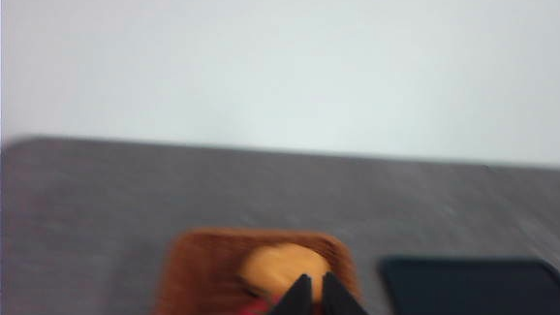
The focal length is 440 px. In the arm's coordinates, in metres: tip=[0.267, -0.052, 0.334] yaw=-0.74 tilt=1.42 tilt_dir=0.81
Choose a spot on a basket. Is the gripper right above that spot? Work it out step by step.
Basket: pixel (185, 312)
Spot straight below the gripper: below the image
Offset right in the image ≈ -0.094 m
Offset up in the image ≈ 0.227 m
Image right, in the arm's axes = (cos(yaw), sin(yaw)) = (cos(-0.74), sin(-0.74)) = (0.738, -0.674)
Image up, in the arm's axes = (-sin(yaw), cos(yaw)) = (0.674, 0.738)
Move = offset right * image right + offset up * image up = -0.094 * (0.738, -0.674) + 0.227 * (0.674, 0.738) = (0.084, 0.231) m
New position = tip + move = (0.267, -0.052) + (0.084, 0.231) = (0.351, 0.179) m
Length of the move = sqrt(0.084^2 + 0.231^2) = 0.246 m
Lined up (within 0.02 m)? 0.246 >= 0.02, so no
